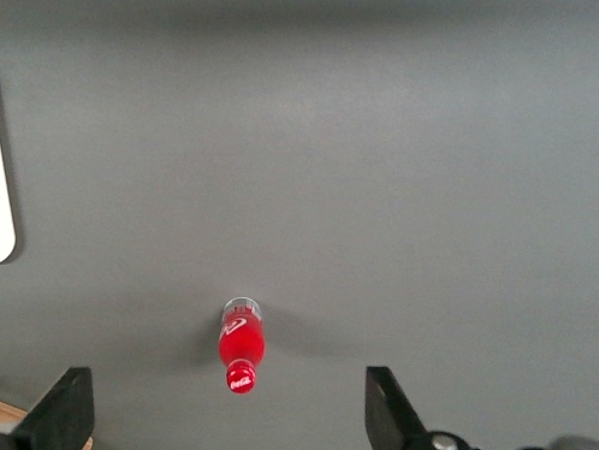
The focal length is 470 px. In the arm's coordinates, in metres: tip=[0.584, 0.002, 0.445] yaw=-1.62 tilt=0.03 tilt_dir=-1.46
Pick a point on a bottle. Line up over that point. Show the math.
Bottle: at (241, 341)
Going straight down, the gripper lands at: (236, 213)
Error right in the picture ~ 0.003 m
Error up in the picture ~ -0.124 m
Picture right, in the arm's axes = (cos(yaw), sin(yaw)) = (cos(-1.62), sin(-1.62)) = (-0.049, -0.999)
Picture up, in the arm's axes = (-sin(yaw), cos(yaw)) = (0.999, -0.049)
Move = error right * picture right + error up * picture up = 0.003 * (-0.049, -0.999) + (-0.124) * (0.999, -0.049) = (-0.124, 0.003) m
Goal = tip + move = (0.584, 0.002) + (-0.124, 0.003) = (0.460, 0.005) m
Length of the move = sqrt((-0.124)**2 + 0.003**2) = 0.124 m
Lined up to begin with (within 0.02 m)? 0.124 >= 0.02, so no
